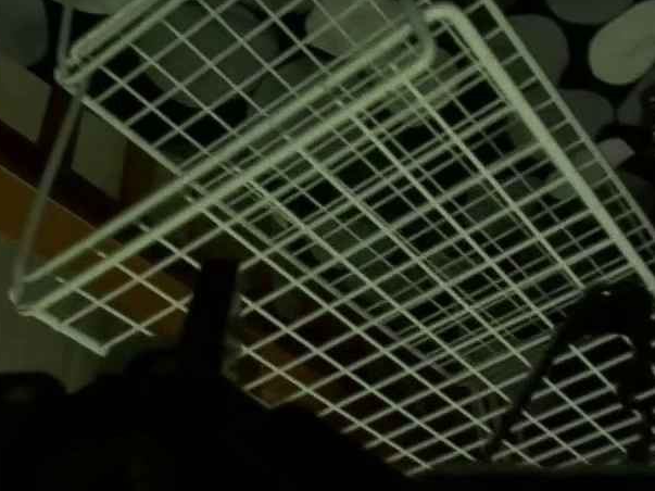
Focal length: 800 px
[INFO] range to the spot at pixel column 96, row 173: 75.0cm
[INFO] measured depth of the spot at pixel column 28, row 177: 61.8cm
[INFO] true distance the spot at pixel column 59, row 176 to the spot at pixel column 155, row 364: 59.7cm
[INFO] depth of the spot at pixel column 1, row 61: 69.5cm
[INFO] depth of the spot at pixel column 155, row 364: 11.4cm
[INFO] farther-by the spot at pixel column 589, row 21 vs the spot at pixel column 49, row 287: 33.7cm
